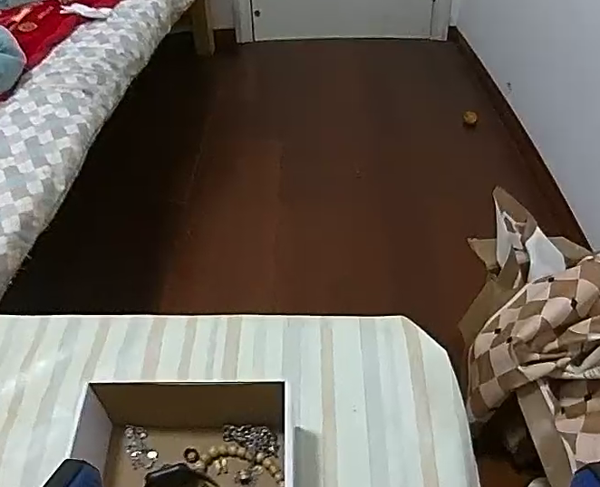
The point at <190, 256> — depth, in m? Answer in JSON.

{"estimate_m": 1.339}

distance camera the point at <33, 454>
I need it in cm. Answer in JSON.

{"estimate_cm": 46.5}

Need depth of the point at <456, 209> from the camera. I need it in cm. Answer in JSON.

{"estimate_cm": 144.5}

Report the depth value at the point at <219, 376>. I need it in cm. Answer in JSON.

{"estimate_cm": 53.1}

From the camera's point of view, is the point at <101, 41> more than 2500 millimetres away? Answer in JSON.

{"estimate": false}

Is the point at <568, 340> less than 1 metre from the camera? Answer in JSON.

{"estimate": true}

